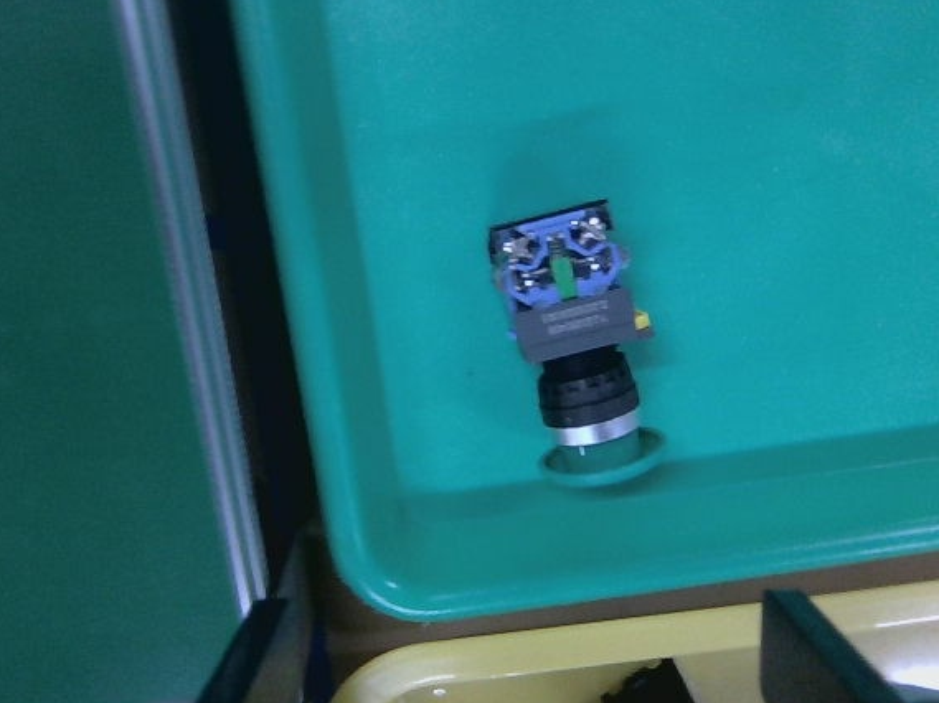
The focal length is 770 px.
In the wrist-mounted camera's picture, how far above or below the tool's aim does the green tray at (773, 106) appear? I need it in metres.
0.118m up
Would the hand remain short of the green tray at (773, 106) following a 0.1m forward move along its axis? Return a boolean.
false
In which lateral direction, left or right, does the green tray at (773, 106) sit relative to the gripper?
right
